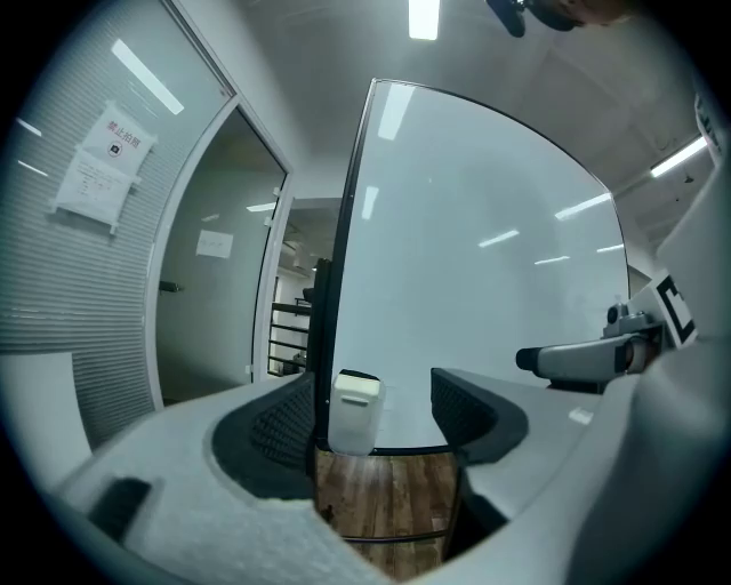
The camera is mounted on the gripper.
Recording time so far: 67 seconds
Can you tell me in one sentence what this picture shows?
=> A fisheye view from a gripper in an indoor space, with a large whiteboard ahead, a glass door to the left and a pale container between the dark-padded jaws.
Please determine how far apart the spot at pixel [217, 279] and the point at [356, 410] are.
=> 137.1 centimetres
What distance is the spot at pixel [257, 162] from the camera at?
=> 108.5 centimetres
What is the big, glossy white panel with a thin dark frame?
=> A whiteboard
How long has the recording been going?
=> 67 seconds
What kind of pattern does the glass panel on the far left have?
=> Thin horizontal stripes
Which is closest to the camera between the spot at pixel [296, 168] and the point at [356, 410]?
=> The point at [356, 410]
